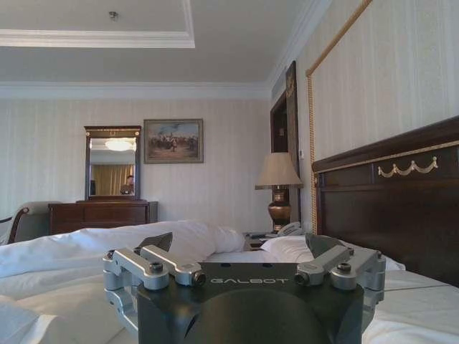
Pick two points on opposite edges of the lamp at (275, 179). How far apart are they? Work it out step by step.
Actual span ≈ 51.4 cm
Edge pixels: (266, 157), (290, 212)
Span in the image = sqrt((290 - 266)^2 + (212 - 157)^2) = 60 px
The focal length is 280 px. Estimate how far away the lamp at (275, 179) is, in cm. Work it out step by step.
Depth = focal length * actual span / span in the image = 280 * 51.4 / 60 = 239.9 cm
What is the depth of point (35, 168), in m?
3.481
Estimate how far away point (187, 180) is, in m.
3.570
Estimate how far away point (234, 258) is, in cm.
159.4
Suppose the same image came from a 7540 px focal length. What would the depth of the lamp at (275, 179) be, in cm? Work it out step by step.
Depth = focal length * actual span / span in the image = 7540 * 51.4 / 60 = 6459.3 cm
